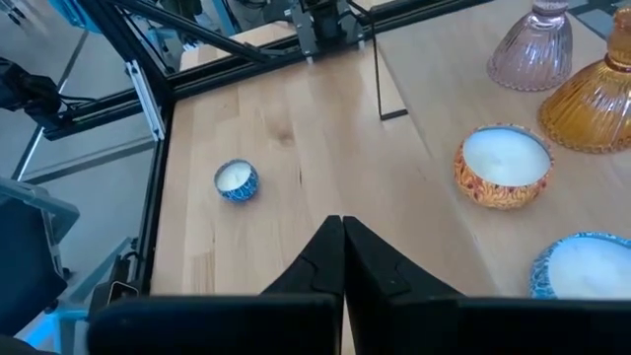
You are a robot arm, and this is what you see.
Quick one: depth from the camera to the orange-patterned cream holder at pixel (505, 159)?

226 mm.

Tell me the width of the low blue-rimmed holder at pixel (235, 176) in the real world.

60 mm.

